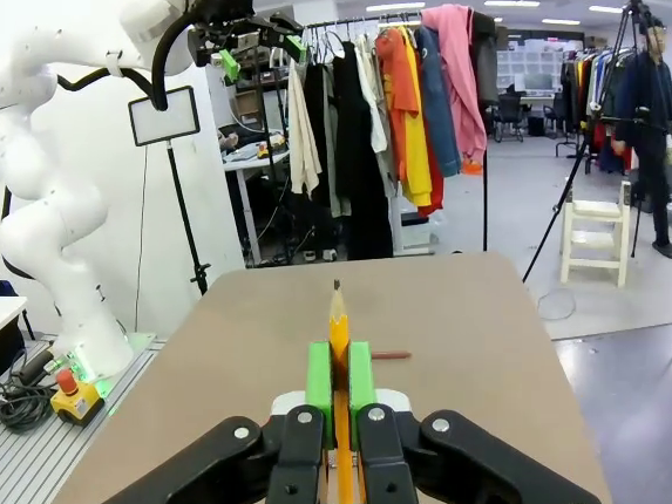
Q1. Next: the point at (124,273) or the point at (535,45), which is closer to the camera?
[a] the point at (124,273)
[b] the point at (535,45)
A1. [a] the point at (124,273)

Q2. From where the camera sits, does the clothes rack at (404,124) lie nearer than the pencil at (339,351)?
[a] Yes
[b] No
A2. [b] No

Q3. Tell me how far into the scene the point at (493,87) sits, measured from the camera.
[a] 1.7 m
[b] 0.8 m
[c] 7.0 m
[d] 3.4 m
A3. [a] 1.7 m

